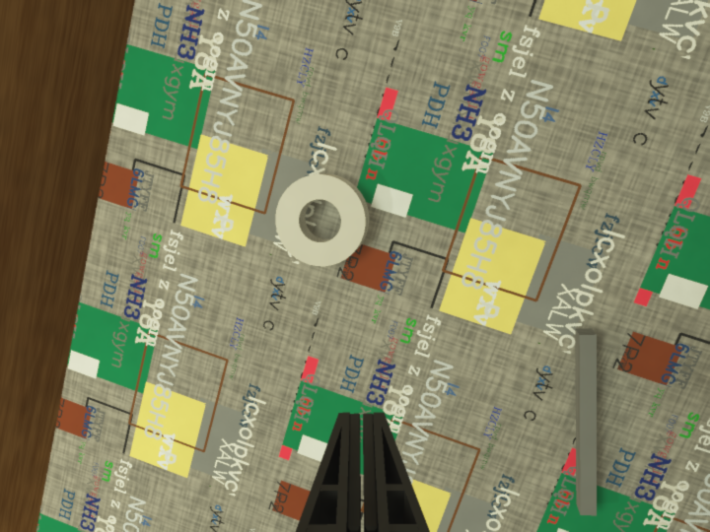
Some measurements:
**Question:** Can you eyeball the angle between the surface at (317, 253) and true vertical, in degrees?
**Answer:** 90°

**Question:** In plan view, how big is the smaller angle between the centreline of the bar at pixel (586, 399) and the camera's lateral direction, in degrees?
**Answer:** 86°

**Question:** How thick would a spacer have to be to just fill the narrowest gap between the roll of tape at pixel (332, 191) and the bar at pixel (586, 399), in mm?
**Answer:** 170 mm

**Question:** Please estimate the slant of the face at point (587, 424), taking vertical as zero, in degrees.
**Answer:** 90°

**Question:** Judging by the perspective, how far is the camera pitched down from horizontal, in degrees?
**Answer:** 75°

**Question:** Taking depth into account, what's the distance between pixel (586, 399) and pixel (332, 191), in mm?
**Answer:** 238 mm

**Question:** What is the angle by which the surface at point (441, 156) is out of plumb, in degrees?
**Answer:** 90°

